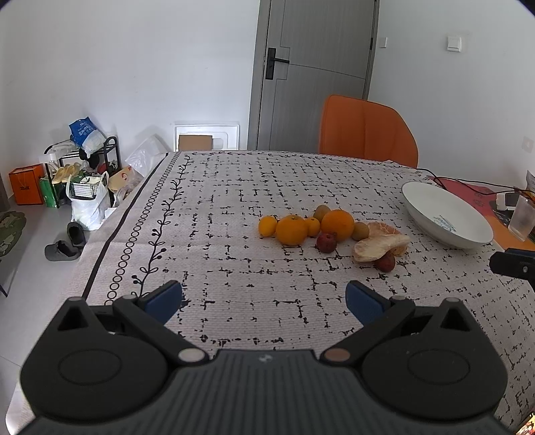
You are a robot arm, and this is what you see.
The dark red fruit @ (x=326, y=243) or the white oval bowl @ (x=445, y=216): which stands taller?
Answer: the white oval bowl
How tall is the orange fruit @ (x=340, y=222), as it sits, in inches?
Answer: around 1.3 in
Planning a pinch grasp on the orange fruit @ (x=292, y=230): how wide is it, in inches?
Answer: around 1.5 in
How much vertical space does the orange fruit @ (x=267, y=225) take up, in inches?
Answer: around 0.8 in
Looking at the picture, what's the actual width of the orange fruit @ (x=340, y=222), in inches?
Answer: around 1.6 in
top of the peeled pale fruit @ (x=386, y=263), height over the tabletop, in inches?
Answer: around 0.7 in
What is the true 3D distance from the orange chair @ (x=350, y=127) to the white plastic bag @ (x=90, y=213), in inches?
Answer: around 62.3 in
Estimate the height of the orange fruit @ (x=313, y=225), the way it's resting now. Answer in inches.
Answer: around 0.8 in
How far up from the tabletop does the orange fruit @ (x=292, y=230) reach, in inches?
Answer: around 1.2 in
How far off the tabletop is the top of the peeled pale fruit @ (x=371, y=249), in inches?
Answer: around 1.1 in
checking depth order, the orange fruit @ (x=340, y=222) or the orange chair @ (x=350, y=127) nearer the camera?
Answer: the orange fruit
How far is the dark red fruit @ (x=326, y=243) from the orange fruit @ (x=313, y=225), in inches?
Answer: around 1.2 in
